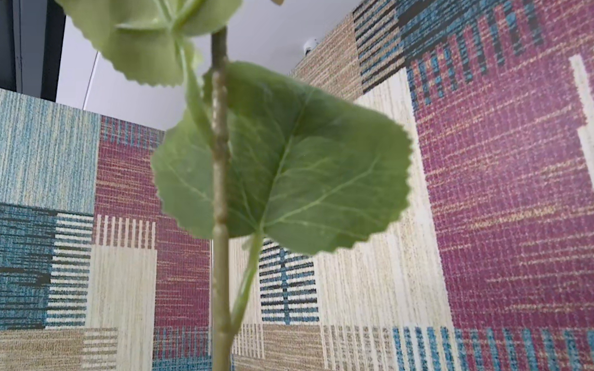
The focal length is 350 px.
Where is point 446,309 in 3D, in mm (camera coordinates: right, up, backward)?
(159, -132, -424)

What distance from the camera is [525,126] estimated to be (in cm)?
39.7

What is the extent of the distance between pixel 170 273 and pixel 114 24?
0.73m

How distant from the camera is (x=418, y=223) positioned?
18.16 inches

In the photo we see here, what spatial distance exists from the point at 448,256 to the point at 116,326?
23.22 inches

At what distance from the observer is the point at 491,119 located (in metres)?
0.42

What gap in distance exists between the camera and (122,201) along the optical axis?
0.70m

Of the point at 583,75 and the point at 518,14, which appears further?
the point at 518,14

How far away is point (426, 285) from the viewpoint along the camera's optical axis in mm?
443

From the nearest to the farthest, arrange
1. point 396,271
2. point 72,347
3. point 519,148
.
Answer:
point 519,148, point 396,271, point 72,347

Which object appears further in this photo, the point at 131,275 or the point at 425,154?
the point at 131,275

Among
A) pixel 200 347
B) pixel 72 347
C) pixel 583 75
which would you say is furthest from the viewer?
pixel 200 347

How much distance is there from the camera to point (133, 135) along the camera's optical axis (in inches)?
29.87

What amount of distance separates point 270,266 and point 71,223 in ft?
1.33

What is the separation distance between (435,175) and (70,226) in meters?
0.63

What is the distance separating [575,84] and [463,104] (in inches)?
3.51

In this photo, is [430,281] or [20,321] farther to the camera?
[20,321]

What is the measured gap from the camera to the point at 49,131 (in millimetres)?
635

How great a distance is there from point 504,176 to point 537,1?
154 millimetres

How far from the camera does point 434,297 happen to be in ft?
1.43

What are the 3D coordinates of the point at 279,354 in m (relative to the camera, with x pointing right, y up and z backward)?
(-0.033, -0.288, -0.617)

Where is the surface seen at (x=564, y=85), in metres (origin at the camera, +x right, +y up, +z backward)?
(0.226, 0.078, -0.380)

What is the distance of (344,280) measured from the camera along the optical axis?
1.746 feet
